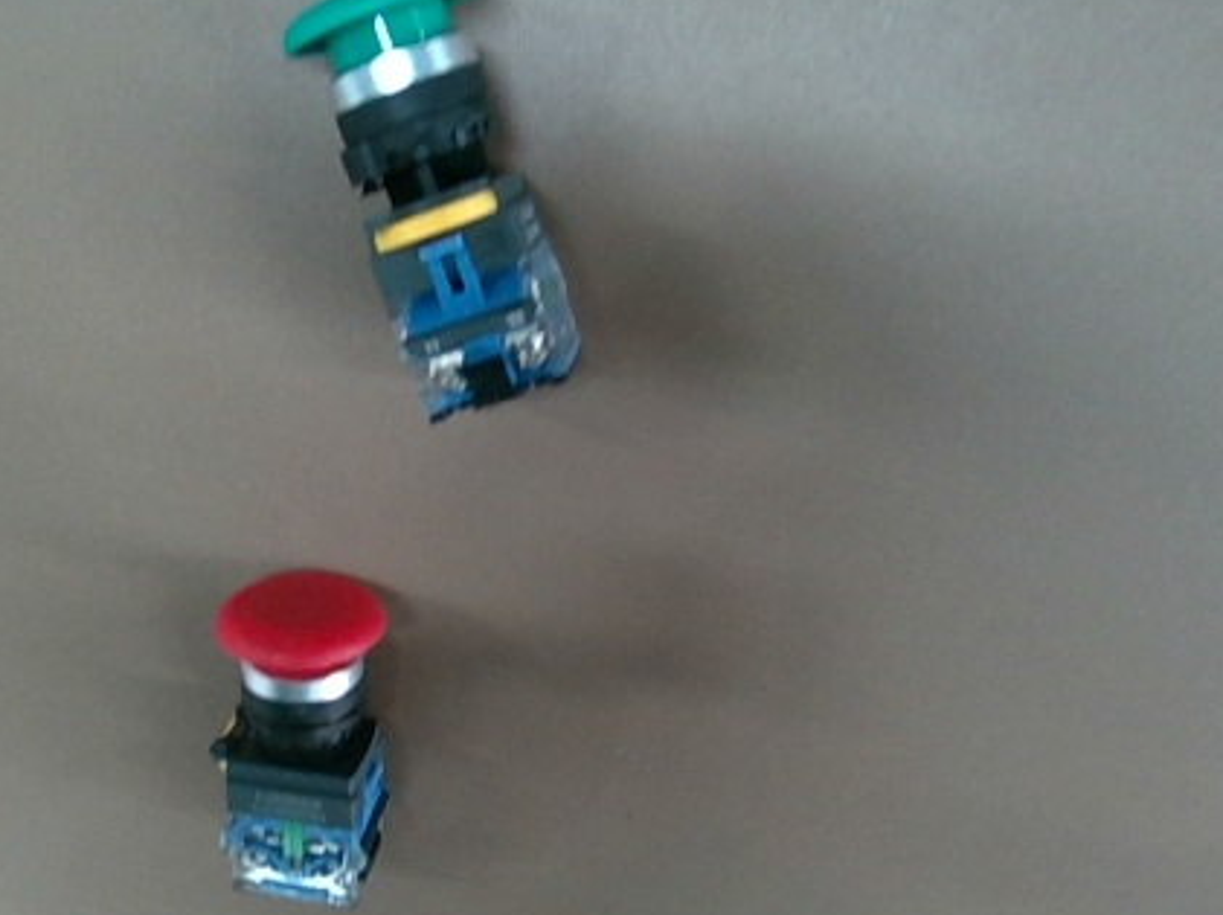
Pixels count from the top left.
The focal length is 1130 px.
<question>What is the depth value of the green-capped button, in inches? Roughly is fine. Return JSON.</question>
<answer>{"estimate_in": 8}</answer>
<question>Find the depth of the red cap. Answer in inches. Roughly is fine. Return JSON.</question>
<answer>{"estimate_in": 10}</answer>
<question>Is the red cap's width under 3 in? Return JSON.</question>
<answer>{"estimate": true}</answer>
